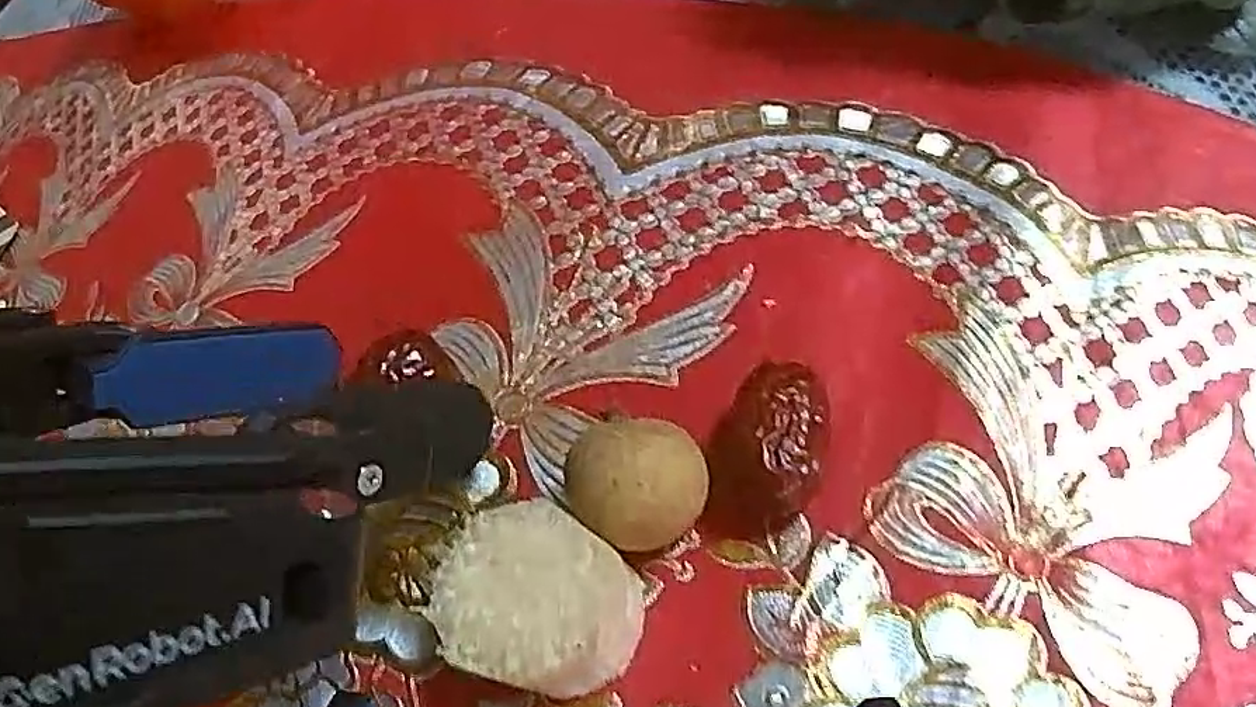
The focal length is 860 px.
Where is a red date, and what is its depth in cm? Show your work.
Pixel: (769, 449)
Edge pixels: (747, 533), (790, 363)
Size in the image = √((790 − 747)² + (533 − 363)²) = 175 px
Real size ≈ 3.2 cm
Distance = focal length × real size ÷ size in the image = 860 × 3.2 ÷ 175 = 15.7 cm
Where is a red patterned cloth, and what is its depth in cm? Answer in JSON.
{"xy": [1238, 506], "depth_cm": 13.5}
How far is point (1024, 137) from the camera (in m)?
0.18
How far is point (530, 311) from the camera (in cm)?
18.7
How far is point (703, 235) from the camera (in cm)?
18.4
